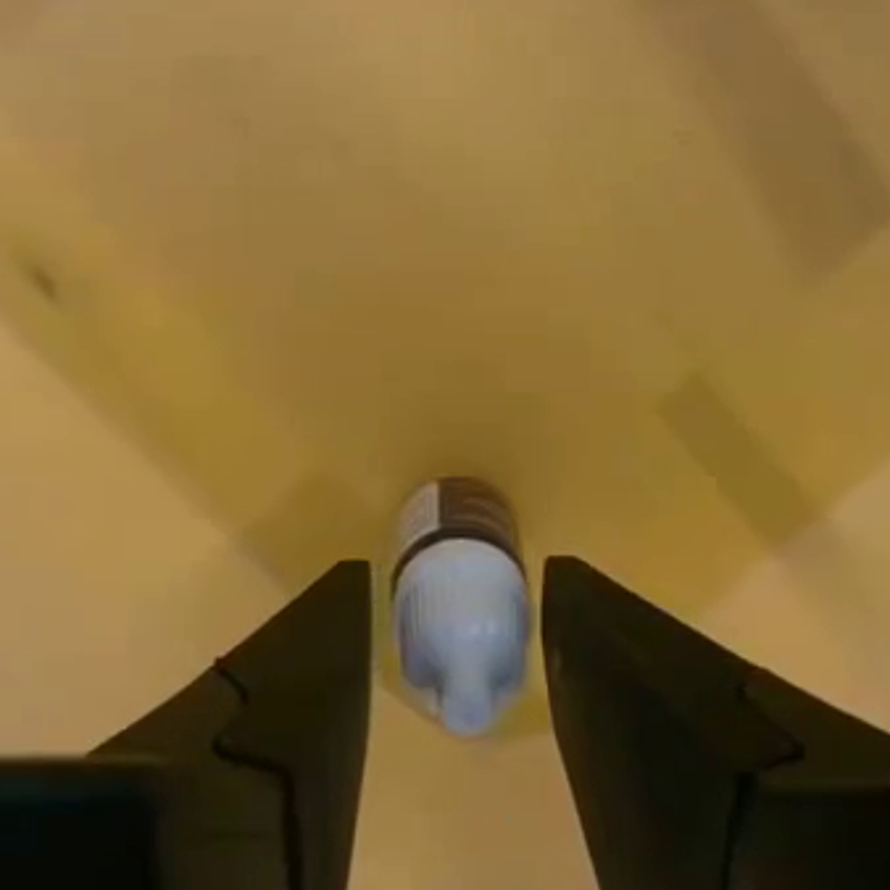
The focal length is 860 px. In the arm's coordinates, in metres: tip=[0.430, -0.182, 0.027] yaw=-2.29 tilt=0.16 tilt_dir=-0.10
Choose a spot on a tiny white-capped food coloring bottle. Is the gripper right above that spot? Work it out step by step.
Tiny white-capped food coloring bottle: pixel (459, 604)
Spot straight below the gripper: (464, 602)
Offset right in the image ~ 0.000 m
Offset up in the image ~ 0.003 m
Image right, in the arm's axes = (cos(yaw), sin(yaw)) = (cos(-2.29), sin(-2.29)) = (-0.659, -0.752)
Image up, in the arm's axes = (-sin(yaw), cos(yaw)) = (0.752, -0.659)
Move = offset right * image right + offset up * image up = 0.000 * (-0.659, -0.752) + 0.003 * (0.752, -0.659) = (0.002, -0.002) m
New position = tip + move = (0.430, -0.182) + (0.002, -0.002) = (0.432, -0.184) m
Distance to move = sqrt(0.002**2 + (-0.002)**2) = 0.003 m
Lined up (within 0.02 m)? 0.003 < 0.02, so yes
